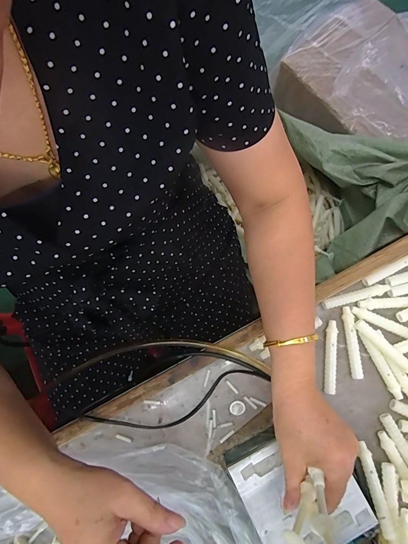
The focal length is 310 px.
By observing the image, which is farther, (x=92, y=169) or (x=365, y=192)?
(x=365, y=192)

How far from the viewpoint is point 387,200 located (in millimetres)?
630

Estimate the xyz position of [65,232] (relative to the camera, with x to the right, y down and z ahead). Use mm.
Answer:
(-99, -28, 219)

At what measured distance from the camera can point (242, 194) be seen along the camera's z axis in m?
0.332

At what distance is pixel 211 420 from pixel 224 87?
0.371 metres

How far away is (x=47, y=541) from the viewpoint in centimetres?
36.7

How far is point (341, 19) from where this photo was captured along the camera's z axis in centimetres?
79.5

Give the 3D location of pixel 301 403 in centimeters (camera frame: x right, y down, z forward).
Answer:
(9.4, 12.7, 29.5)

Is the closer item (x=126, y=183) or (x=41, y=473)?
(x=126, y=183)

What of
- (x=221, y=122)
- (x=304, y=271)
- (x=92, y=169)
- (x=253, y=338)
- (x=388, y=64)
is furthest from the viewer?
(x=388, y=64)

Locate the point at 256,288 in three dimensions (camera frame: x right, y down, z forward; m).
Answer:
(0.060, 0.018, 0.352)

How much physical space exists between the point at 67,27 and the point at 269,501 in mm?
447

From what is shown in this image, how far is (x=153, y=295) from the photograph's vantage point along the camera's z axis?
0.373m

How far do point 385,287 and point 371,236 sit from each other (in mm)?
246

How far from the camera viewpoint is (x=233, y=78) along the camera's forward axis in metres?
0.217

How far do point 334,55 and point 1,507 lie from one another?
1075mm

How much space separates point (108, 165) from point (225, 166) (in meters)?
0.127

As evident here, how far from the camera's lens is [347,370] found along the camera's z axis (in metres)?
0.410

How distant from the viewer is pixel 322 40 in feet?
2.579

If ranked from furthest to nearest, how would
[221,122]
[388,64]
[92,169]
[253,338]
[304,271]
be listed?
[388,64]
[253,338]
[304,271]
[221,122]
[92,169]

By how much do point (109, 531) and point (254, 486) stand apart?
173 millimetres

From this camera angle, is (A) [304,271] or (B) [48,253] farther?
(A) [304,271]

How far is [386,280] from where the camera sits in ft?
1.410
